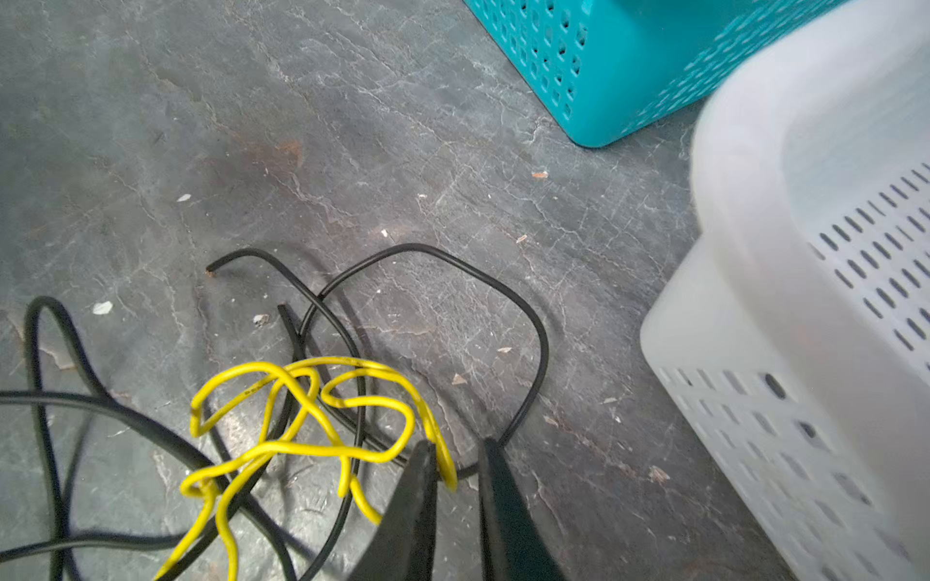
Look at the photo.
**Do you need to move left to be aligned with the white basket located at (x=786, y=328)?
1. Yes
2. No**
2.

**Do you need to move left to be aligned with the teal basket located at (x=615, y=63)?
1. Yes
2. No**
2.

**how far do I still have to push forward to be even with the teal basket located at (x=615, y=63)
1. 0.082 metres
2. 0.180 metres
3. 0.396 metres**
1.

